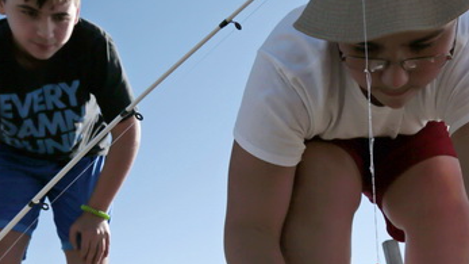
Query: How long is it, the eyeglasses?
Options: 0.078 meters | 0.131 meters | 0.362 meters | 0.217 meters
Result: 0.131 meters
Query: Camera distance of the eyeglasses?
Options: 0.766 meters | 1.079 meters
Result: 0.766 meters
